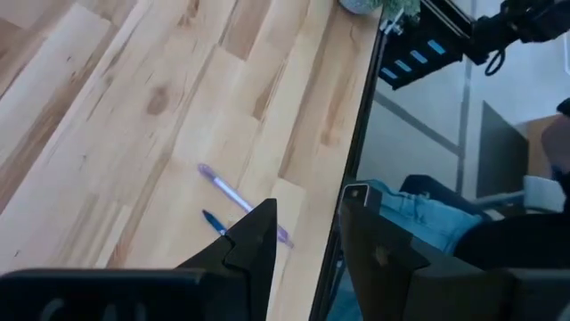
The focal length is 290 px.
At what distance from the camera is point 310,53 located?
41.7 cm

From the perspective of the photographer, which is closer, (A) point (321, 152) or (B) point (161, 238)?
(B) point (161, 238)

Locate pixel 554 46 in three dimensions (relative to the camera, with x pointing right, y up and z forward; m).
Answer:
(3.042, 1.321, 3.252)

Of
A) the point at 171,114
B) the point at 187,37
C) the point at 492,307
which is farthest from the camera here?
the point at 187,37

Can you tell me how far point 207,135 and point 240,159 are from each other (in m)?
0.04

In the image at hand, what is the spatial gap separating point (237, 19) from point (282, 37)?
0.07m

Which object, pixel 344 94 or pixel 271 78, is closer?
pixel 271 78

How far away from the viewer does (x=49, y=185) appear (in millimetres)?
249

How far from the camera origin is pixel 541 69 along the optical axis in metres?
2.97

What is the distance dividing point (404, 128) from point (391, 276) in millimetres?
1822

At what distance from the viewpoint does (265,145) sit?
35.7 cm

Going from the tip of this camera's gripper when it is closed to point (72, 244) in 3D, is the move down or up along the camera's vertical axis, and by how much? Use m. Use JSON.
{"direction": "down", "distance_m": 0.052}

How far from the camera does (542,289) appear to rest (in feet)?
0.12

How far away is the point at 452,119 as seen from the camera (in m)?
2.02

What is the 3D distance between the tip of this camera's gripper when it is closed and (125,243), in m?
0.23

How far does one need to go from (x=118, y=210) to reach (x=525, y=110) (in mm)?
3352

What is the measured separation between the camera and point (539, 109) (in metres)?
2.76

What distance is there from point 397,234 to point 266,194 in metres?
0.28

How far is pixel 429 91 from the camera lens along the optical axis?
1935 millimetres

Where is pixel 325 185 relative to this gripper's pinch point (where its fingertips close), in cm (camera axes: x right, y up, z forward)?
(4.2, -1.2, 28.1)

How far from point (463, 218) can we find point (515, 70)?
273.5cm

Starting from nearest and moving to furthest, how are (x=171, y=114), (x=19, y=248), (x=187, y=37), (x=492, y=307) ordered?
(x=492, y=307) < (x=19, y=248) < (x=171, y=114) < (x=187, y=37)

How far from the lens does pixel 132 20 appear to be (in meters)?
0.31

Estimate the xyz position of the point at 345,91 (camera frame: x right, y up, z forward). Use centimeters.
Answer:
(8.8, 10.9, 43.7)

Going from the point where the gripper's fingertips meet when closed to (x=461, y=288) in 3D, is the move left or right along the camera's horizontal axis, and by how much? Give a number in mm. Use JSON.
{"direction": "right", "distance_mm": 18}

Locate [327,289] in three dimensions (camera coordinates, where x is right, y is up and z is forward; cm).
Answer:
(5.1, -15.9, 36.4)

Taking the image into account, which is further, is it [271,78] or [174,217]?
[271,78]
